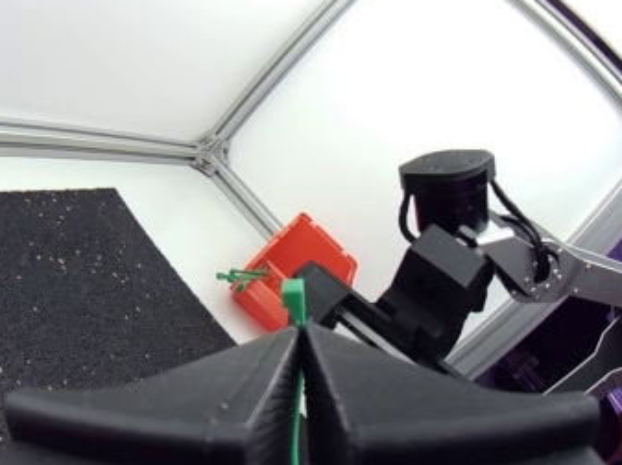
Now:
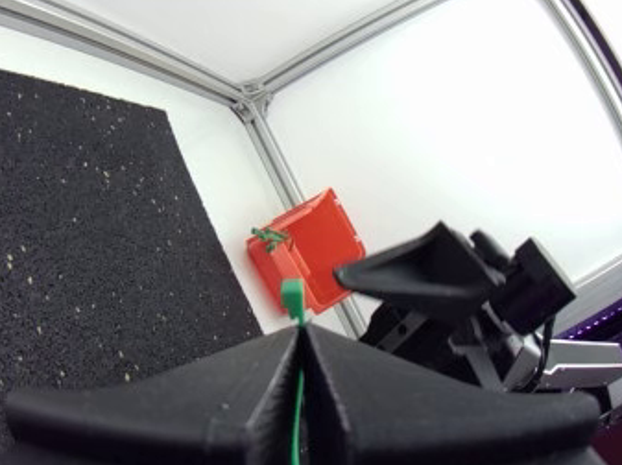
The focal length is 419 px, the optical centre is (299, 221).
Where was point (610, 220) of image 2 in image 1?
[597, 149]
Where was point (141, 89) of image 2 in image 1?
[87, 174]
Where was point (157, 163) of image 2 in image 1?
[114, 238]
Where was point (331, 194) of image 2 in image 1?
[305, 218]
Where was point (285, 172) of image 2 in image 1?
[260, 210]
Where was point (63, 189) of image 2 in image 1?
[20, 284]
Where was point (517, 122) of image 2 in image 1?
[469, 86]
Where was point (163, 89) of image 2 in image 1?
[111, 168]
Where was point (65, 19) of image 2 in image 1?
out of view
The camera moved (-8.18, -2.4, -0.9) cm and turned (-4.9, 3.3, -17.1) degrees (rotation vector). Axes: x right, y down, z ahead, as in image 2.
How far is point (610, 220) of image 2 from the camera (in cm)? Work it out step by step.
In image 1: (597, 149)
Lens distortion: too large to triangulate
Depth by eye ≈ 72.5 cm
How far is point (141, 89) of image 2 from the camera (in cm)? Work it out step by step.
In image 1: (87, 174)
Lens distortion: too large to triangulate
Depth by eye ≈ 57.0 cm
